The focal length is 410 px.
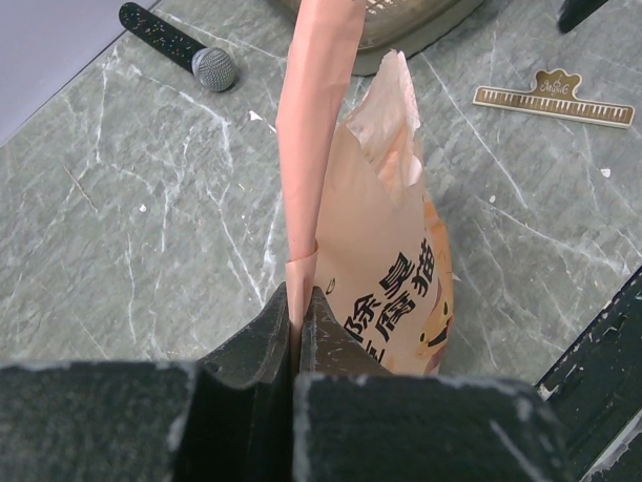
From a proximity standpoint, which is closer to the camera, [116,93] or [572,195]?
[572,195]

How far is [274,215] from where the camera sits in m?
0.46

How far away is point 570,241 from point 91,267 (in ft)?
1.70

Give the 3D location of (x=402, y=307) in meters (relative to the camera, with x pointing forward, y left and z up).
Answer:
(0.216, -0.043, -0.035)

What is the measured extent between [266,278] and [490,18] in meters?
0.40

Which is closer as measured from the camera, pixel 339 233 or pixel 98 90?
pixel 339 233

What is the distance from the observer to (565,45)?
1.465ft

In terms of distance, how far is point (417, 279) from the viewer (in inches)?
8.46

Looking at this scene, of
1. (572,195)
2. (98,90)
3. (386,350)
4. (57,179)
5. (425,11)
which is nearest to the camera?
(386,350)

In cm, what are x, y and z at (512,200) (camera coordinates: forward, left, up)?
(40.2, -18.8, 4.0)

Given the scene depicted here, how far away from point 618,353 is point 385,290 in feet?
0.87

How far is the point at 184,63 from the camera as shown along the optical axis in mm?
533

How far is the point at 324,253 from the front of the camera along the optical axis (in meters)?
0.16

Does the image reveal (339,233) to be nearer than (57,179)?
Yes

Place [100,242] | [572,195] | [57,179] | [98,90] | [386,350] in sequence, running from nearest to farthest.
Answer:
[386,350]
[572,195]
[100,242]
[57,179]
[98,90]

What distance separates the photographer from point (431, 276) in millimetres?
229

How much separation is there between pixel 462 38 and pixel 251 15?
292 mm

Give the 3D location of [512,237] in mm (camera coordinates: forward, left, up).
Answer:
(389, -182, 3)

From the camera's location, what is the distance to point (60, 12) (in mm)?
568

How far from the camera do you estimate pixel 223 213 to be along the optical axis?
1.551 feet

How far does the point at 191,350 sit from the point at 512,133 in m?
0.40

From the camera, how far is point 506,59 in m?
0.46

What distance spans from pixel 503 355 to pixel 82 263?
475 millimetres
